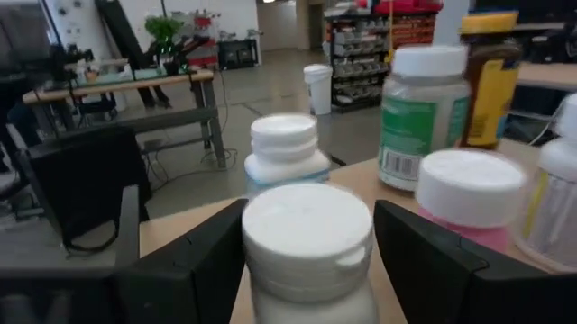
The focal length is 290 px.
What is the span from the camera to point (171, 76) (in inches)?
87.32

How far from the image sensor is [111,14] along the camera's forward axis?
9.319 ft

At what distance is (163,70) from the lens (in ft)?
7.668

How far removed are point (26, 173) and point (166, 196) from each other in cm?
80.2

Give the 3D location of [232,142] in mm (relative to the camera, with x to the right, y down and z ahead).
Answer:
(-611, -231, 3068)

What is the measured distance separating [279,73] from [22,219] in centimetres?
434.8

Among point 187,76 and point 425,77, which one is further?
point 187,76

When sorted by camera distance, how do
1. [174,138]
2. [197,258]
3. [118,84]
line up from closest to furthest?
1. [197,258]
2. [118,84]
3. [174,138]

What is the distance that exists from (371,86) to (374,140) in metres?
1.185

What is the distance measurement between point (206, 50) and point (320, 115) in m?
3.036

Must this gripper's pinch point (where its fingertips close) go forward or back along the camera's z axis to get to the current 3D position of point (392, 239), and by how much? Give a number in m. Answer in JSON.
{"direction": "back", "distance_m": 0.017}

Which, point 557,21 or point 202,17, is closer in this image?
point 557,21

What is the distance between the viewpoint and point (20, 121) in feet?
6.728

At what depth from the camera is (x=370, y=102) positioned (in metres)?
3.822

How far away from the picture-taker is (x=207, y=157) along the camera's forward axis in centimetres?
276.5

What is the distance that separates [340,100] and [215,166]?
6.186 feet

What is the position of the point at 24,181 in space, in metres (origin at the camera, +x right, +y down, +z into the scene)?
(-1.977, 0.125, 2.150)

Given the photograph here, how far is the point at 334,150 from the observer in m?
2.771

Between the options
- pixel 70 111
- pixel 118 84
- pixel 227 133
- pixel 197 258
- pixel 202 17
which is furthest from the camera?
pixel 202 17

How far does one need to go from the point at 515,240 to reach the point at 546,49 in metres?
2.800

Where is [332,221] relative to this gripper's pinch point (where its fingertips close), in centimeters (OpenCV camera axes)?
(0.2, -0.2, -2.4)

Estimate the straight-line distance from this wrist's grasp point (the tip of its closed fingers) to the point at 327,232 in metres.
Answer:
0.028

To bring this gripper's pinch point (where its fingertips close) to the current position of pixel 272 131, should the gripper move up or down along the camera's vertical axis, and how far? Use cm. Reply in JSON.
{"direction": "up", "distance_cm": 3.7}

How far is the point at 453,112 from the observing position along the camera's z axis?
21.0cm

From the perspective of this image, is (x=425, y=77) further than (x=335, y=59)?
No

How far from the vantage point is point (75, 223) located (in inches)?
67.59

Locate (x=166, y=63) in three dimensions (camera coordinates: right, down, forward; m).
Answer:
(-0.970, -0.793, 2.270)
